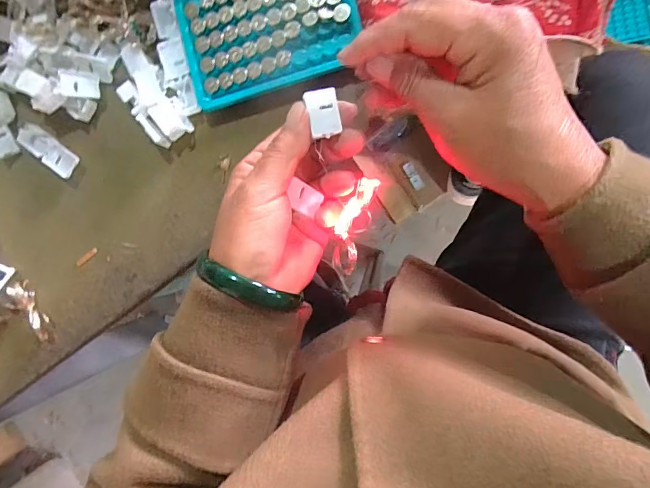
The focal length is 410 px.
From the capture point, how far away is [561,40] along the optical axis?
269 millimetres

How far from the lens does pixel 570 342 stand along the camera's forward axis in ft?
1.16

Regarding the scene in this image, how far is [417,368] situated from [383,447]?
1.69 inches

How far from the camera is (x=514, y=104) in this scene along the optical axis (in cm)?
18.3

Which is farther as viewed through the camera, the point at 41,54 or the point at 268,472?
the point at 41,54

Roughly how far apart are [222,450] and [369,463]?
94mm

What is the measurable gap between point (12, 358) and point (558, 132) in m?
0.44

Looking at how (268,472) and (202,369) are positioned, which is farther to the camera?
(202,369)

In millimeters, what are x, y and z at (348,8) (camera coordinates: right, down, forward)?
(16, -163, 283)

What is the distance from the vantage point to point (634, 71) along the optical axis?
32.3cm

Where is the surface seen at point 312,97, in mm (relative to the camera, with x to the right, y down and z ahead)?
(-8, -87, 241)

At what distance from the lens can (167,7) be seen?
30.7 cm

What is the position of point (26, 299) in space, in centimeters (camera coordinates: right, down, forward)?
(-25.0, 4.6, 34.3)

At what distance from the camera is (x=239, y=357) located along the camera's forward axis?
24.4 centimetres

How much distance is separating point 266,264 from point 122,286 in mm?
171

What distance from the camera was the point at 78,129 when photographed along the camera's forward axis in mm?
337

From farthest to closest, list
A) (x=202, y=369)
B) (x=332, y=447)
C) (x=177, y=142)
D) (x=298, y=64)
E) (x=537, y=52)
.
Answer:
(x=177, y=142), (x=298, y=64), (x=202, y=369), (x=332, y=447), (x=537, y=52)

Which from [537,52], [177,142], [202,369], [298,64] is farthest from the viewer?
[177,142]

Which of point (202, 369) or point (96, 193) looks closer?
point (202, 369)

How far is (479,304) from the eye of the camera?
0.38 meters

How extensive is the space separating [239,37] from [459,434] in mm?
290

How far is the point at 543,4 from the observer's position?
0.26 meters

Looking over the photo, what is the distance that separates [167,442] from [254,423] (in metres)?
0.05
